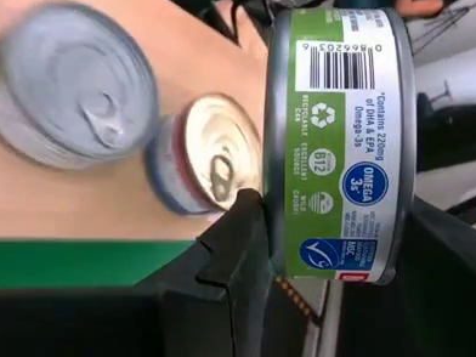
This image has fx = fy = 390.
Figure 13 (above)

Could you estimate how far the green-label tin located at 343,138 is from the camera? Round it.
About 0.09 meters
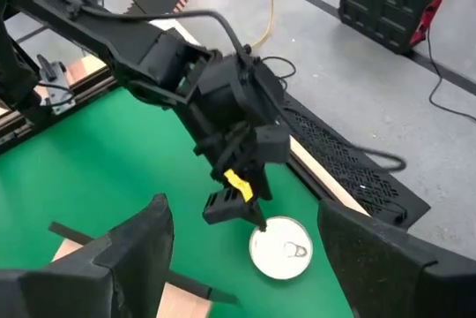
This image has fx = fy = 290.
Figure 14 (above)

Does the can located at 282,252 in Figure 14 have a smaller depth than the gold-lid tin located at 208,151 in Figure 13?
No
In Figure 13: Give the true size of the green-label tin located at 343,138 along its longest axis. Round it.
About 0.07 meters
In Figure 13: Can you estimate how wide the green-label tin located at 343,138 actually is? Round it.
About 0.03 meters
